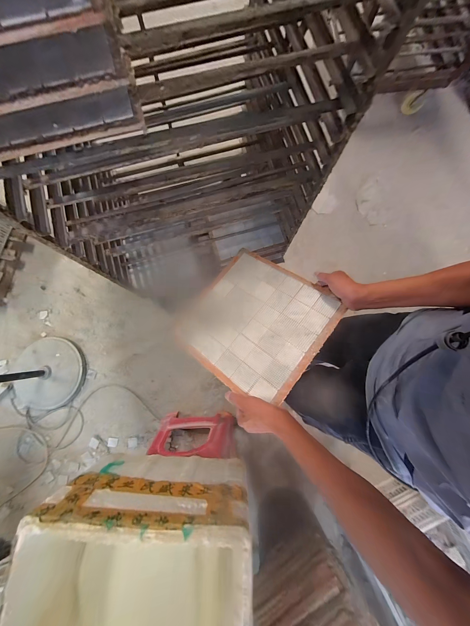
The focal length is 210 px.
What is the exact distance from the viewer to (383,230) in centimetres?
116.6

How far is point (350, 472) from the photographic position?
0.289 m

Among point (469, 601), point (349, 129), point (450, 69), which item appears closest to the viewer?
point (469, 601)

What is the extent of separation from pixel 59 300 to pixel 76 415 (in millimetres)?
597

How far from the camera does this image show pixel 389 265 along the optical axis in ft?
3.791

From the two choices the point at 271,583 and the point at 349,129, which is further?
the point at 271,583

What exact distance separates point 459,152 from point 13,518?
2728mm

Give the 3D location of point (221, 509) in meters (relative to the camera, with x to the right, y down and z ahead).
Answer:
(-0.026, 0.382, 0.406)

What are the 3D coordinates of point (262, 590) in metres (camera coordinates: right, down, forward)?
(0.066, 0.679, 0.510)

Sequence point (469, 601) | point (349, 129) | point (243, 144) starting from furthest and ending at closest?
point (243, 144)
point (349, 129)
point (469, 601)

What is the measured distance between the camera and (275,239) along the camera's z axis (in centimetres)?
87.9

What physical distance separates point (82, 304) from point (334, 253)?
1433 millimetres

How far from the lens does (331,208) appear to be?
46.86 inches

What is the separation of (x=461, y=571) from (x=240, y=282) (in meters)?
0.530

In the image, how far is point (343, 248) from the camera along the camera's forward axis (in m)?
1.207

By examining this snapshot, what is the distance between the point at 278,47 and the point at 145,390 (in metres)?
1.322

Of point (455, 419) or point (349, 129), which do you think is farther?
point (349, 129)

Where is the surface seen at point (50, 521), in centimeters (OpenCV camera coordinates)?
(-32.9, 37.3, 37.3)

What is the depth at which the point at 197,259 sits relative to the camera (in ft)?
3.053

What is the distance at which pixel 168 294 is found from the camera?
3.287 ft

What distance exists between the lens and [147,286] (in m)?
0.949

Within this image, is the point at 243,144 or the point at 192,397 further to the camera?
the point at 192,397

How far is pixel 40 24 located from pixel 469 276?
0.619 metres
